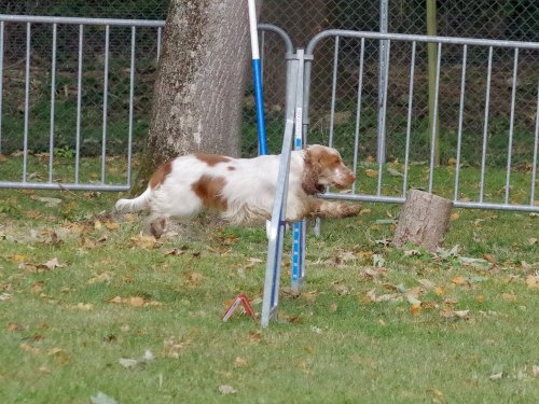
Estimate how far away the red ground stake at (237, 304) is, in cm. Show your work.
Edge pixels: (222, 318), (256, 318)
True size ≈ 18.9 cm
Size in the image = 256 − 222 = 34 px
Focal length ≈ 2240 px
Distance from the camera = focal length × true size ÷ size in the image = 2240 × 18.9 ÷ 34 = 1245.2 cm
